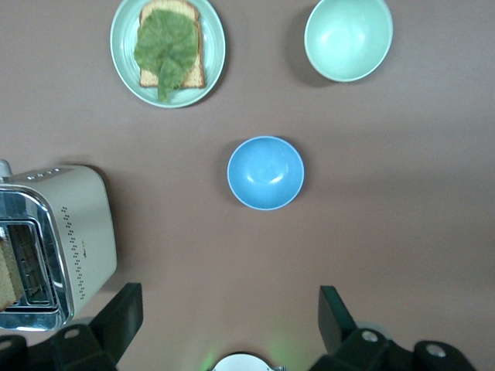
Is the blue bowl at (265, 169) less than 300 millimetres from the gripper's fingertips? Return a boolean.
=> false
